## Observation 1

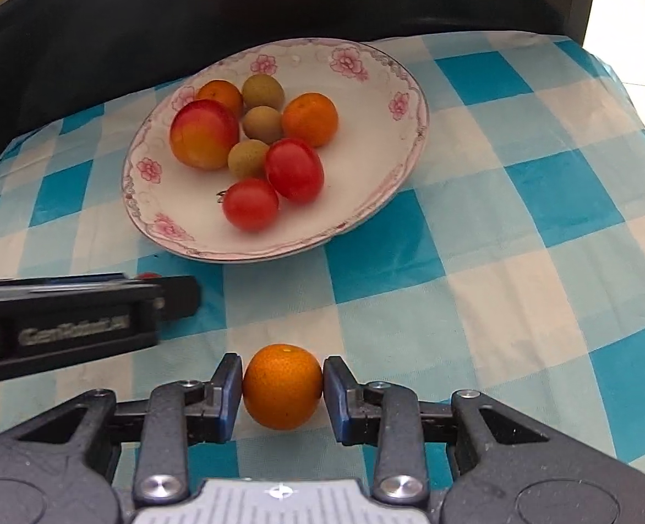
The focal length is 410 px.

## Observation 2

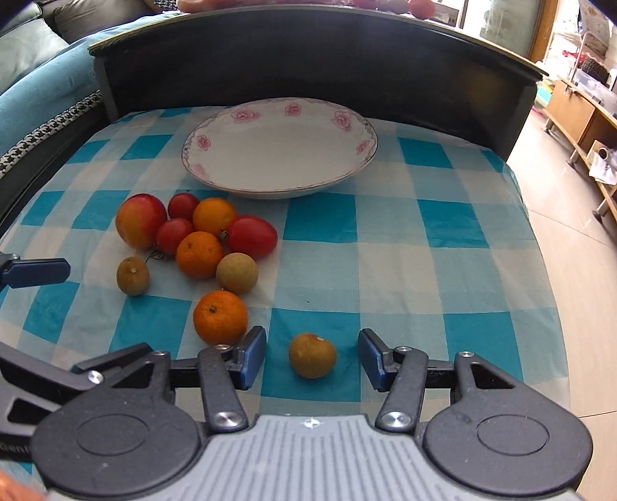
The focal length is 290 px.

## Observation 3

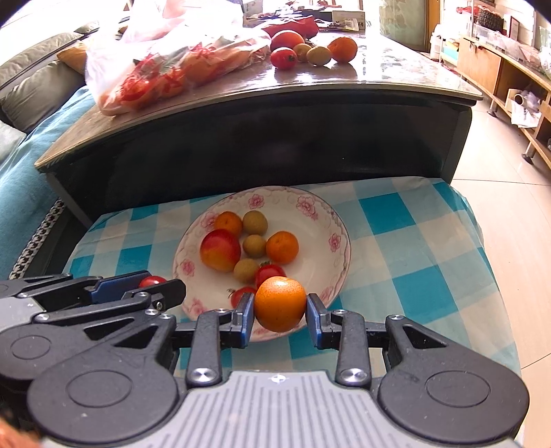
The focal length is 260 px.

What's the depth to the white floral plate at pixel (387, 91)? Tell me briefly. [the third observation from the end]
Roughly 0.231 m.
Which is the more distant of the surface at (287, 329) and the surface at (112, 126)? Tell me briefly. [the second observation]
The surface at (112, 126) is the farther one.
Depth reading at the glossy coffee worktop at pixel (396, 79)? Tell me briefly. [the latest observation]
Around 0.204 m.
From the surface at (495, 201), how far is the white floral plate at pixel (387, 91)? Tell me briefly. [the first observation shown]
Around 0.092 m, point to point.
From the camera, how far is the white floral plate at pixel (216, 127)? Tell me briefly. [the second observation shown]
Roughly 0.269 m from the viewpoint.
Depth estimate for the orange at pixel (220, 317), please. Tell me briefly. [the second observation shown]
0.149 m from the camera.
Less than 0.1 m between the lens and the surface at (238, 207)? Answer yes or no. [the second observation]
no
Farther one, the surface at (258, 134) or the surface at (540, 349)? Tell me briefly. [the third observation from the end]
The surface at (258, 134), it's more distant.
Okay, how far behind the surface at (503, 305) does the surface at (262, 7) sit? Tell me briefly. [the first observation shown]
Approximately 0.082 m.
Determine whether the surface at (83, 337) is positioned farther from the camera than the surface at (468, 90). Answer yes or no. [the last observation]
no
